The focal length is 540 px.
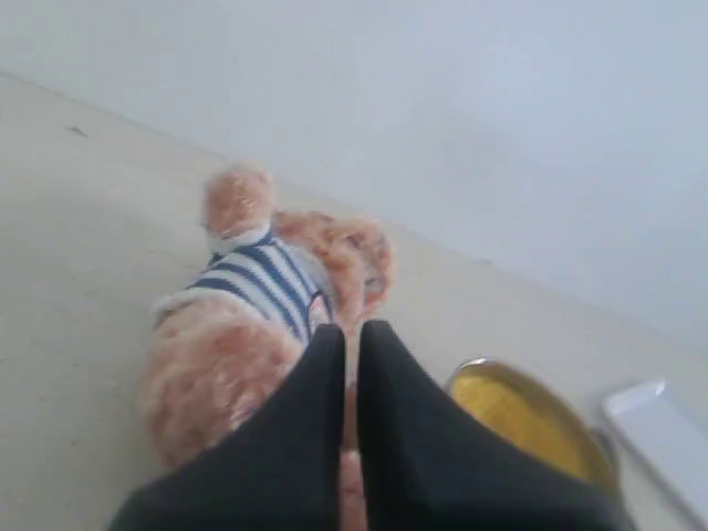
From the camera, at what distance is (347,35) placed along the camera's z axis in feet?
1.95

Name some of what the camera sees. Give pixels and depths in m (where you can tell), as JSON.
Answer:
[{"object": "tray", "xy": [664, 433], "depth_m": 0.573}, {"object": "bear", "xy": [267, 300]}, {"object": "millet bowl", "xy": [531, 415]}]

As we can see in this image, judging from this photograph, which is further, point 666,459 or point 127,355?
point 666,459

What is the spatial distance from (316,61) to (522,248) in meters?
0.36

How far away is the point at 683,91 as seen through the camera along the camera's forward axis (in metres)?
0.61

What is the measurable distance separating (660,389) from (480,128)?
0.38m

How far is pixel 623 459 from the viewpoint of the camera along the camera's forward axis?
49.9 cm

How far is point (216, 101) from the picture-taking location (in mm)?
644

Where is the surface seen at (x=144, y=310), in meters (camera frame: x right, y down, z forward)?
(-0.153, 0.051, 0.402)

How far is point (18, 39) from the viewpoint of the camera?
0.62 metres

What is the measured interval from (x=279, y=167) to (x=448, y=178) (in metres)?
0.21

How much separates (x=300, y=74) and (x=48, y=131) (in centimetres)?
27.0

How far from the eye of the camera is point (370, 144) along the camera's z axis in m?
0.66

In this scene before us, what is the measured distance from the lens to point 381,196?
698 millimetres

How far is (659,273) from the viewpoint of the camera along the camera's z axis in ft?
2.41

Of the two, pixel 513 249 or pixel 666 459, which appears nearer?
pixel 666 459

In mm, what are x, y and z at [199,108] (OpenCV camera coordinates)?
(-181, -157, 650)
